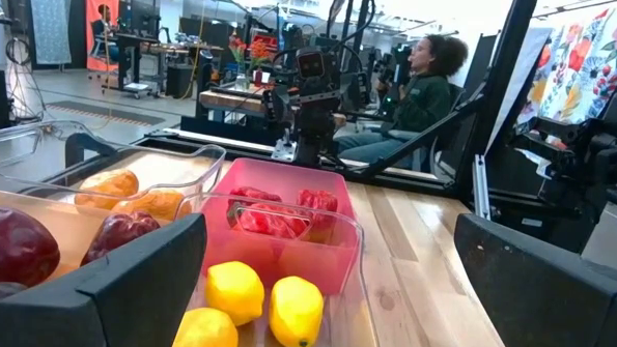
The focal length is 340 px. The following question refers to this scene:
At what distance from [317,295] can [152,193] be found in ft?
0.76

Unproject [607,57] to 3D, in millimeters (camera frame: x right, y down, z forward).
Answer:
(1957, -762, 2208)

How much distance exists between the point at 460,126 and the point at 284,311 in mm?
615

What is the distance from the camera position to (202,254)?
104mm

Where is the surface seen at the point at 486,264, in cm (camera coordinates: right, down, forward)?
(4.9, 2.5, 9.2)

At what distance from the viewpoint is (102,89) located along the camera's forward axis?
517.7cm

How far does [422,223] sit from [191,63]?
18.285ft

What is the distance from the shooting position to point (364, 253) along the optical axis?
479 millimetres

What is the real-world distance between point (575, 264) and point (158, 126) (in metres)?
4.30

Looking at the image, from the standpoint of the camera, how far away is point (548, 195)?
0.77 metres

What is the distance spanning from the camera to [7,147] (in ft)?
1.33

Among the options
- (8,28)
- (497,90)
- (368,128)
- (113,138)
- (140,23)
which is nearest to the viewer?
(497,90)

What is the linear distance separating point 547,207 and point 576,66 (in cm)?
245.0

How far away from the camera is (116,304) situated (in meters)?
0.06

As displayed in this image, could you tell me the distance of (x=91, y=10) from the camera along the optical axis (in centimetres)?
510.5

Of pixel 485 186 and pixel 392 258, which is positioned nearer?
pixel 392 258

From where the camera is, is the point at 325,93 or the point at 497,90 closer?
the point at 325,93

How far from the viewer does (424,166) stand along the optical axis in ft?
7.09

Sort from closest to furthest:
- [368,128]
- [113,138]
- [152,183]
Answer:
[152,183] < [368,128] < [113,138]

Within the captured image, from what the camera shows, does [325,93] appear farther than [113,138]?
No

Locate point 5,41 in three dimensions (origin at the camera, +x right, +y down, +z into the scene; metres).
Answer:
(-3.371, -1.465, 3.646)

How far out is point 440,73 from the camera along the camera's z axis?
2056 millimetres

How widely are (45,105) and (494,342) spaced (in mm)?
4910
